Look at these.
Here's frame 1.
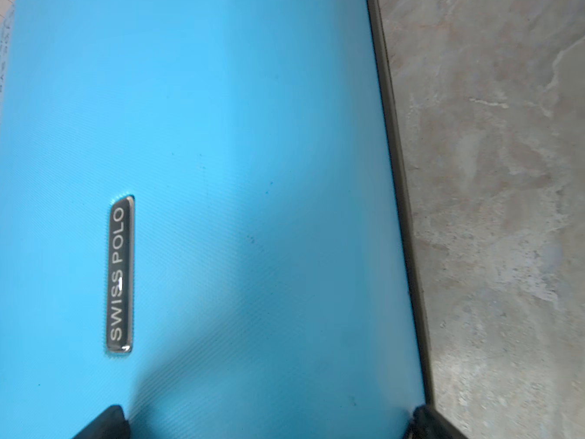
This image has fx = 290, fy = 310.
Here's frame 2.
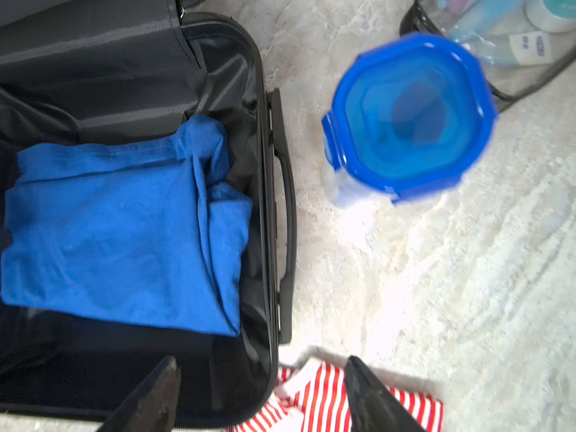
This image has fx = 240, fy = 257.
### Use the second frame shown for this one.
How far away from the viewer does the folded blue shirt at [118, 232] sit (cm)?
~27.0 cm

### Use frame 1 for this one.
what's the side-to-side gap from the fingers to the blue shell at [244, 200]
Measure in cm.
Left: 0.4 cm

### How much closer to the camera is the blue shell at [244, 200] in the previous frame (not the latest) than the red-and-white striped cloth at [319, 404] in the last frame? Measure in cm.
19.0 cm

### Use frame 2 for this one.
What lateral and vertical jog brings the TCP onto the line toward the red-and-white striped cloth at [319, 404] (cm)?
Right: 7.4 cm, down: 20.3 cm

